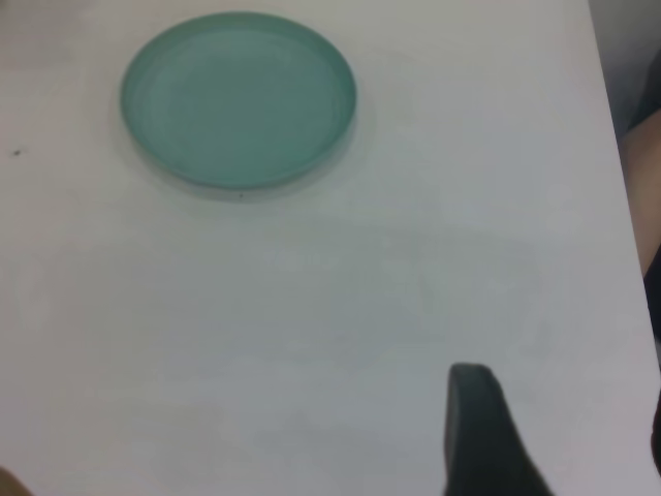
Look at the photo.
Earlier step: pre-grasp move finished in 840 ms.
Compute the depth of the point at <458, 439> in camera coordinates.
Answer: ~9.8 centimetres
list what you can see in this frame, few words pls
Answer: green plate, pale tabletop, dark gripper finger
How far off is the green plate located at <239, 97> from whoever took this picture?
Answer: ~56.1 centimetres
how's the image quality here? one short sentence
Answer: The image is a bit soft, with fairly dim, diffuse lighting.
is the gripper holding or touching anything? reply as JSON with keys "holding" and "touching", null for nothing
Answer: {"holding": null, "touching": null}
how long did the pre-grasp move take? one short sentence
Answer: The pre-grasp move took 840 ms.
